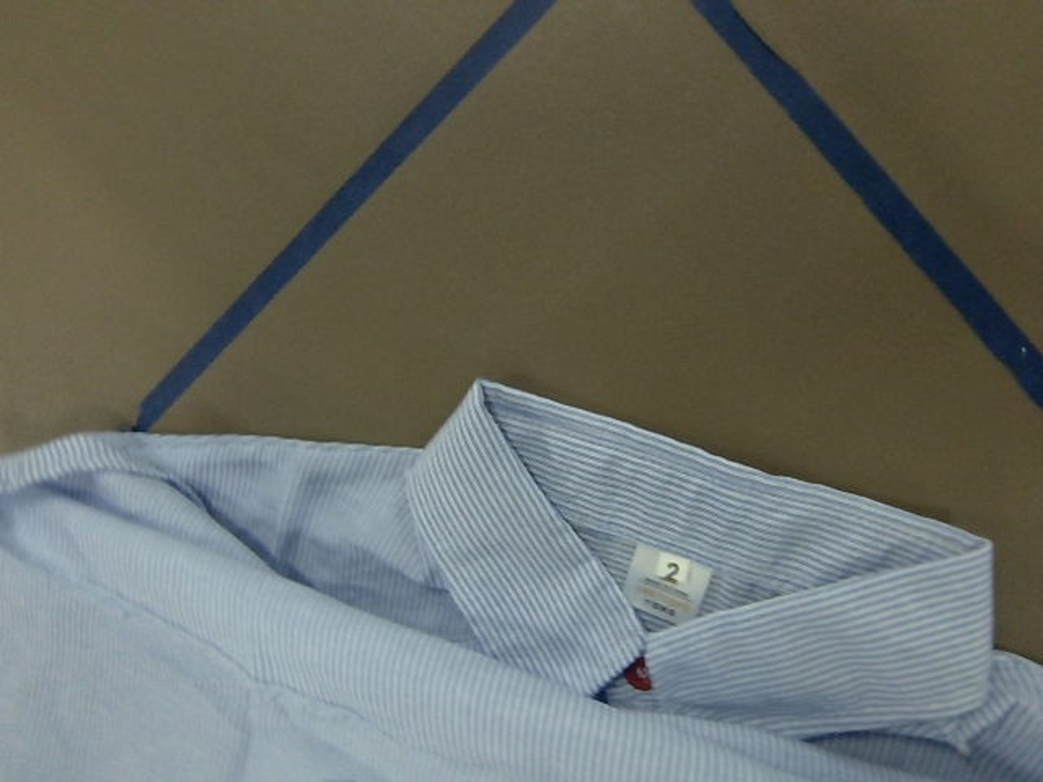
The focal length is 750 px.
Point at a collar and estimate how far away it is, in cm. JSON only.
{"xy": [844, 619], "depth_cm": 22.2}
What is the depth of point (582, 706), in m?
0.23
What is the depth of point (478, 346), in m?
0.26
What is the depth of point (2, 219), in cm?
30.3
